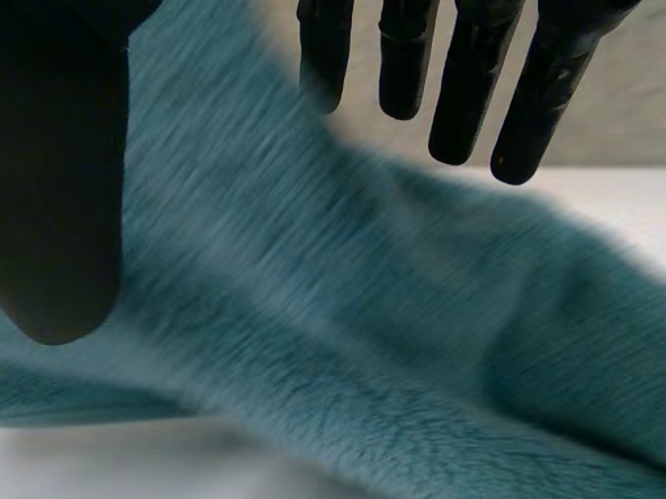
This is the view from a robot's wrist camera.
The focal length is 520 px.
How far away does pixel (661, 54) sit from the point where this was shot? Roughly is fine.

23 in, roughly.

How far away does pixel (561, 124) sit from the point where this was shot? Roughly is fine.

26 in, roughly.

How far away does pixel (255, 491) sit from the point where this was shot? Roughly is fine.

11 in, roughly.

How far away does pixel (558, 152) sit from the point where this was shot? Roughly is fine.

27 in, roughly.

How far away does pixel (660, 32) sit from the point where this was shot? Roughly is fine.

23 in, roughly.

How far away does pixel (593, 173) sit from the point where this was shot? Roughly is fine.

25 in, roughly.

